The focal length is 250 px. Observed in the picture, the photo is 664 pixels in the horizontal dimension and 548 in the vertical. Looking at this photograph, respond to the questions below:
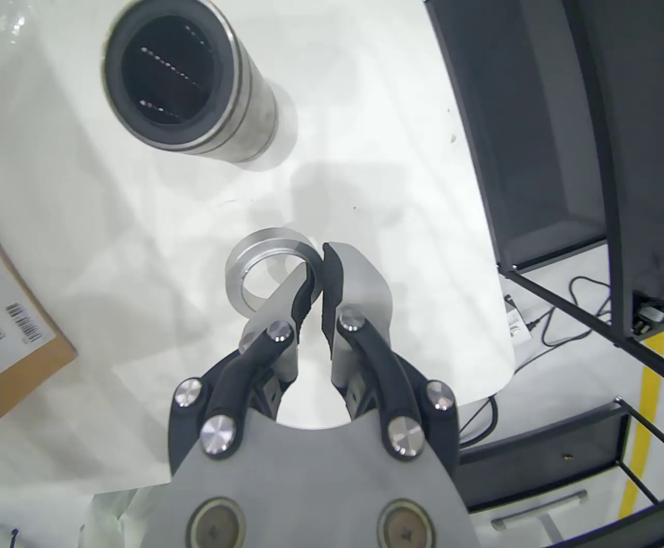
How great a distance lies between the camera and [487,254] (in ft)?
0.553

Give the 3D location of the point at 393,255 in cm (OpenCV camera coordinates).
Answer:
(4.8, -0.5, 17.1)

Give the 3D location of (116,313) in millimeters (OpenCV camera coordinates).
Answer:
(-164, 40, 190)

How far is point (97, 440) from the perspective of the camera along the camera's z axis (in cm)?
24.2

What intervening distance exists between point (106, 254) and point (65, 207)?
4.2 cm

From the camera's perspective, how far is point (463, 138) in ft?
0.477

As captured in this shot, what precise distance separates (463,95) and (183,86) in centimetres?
73.5

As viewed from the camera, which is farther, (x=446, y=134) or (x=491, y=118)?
(x=491, y=118)

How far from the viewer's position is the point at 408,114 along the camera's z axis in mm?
142

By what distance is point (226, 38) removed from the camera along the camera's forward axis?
0.073m

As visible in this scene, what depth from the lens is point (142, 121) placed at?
0.081 m

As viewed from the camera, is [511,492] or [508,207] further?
[511,492]

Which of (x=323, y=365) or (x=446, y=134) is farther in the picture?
(x=323, y=365)

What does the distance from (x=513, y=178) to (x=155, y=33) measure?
0.819 metres

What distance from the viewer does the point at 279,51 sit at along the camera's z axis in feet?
0.435

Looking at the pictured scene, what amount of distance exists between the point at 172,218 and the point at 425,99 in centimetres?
17.6

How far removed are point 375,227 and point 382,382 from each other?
0.113 metres

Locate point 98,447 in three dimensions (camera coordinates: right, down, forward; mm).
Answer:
(-247, 202, 246)

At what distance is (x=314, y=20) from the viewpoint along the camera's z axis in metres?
0.127

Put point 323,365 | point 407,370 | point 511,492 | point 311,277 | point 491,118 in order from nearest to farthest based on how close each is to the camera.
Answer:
1. point 407,370
2. point 311,277
3. point 323,365
4. point 491,118
5. point 511,492

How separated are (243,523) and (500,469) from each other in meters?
1.419

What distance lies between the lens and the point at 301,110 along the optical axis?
5.62 inches

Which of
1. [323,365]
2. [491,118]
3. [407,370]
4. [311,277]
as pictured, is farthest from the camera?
[491,118]
